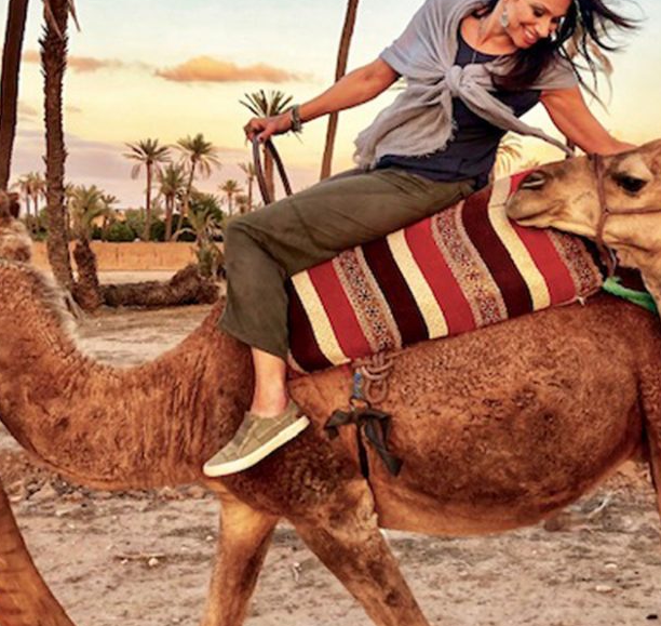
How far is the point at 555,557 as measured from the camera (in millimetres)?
7021

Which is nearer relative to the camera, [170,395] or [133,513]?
[170,395]

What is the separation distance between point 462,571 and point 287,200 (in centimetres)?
383

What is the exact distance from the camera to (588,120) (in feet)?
12.5

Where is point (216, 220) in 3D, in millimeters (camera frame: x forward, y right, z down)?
(49463, -5014, -4089)

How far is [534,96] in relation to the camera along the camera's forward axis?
3777 millimetres

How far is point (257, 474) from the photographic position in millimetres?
3608

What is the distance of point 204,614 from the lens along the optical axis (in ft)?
14.0

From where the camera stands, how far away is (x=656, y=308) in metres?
3.58

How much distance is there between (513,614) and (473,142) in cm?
322

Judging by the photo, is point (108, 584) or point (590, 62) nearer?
point (590, 62)

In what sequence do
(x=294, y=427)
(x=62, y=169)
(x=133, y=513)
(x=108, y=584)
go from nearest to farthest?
(x=294, y=427)
(x=108, y=584)
(x=133, y=513)
(x=62, y=169)

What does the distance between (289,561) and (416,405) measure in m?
3.73

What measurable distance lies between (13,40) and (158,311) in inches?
296

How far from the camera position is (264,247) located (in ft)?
11.8

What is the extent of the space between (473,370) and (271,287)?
0.70m

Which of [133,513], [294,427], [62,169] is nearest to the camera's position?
[294,427]

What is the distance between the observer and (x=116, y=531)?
7.85 metres

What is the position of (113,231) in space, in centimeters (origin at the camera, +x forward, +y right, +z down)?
(5776, -1111, -415)

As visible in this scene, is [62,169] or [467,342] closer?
[467,342]

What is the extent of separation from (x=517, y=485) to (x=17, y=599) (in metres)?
1.66

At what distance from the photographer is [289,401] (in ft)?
11.6

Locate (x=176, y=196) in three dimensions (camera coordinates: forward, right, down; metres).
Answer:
(73.26, -10.02, -7.59)
